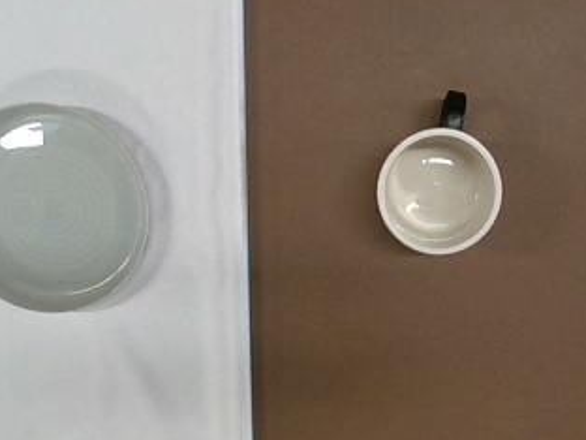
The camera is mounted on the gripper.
Estimate the distance between the camera and pixel (547, 360). 24.8 inches, roughly.
From the camera, how far is the gray plate at (46, 205)? Its depth is about 26.9 inches.
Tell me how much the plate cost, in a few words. Can't tell from the photo.
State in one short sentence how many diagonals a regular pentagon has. A regular pentagon has five diagonals.
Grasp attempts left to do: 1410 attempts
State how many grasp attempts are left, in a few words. 1410 attempts
Guess how far the white mug at (440, 190) is from the lens. About 24.6 inches from the camera.
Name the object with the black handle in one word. Mug
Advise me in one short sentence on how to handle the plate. Grip it gently by the rim and set it down softly so it doesn't chip.
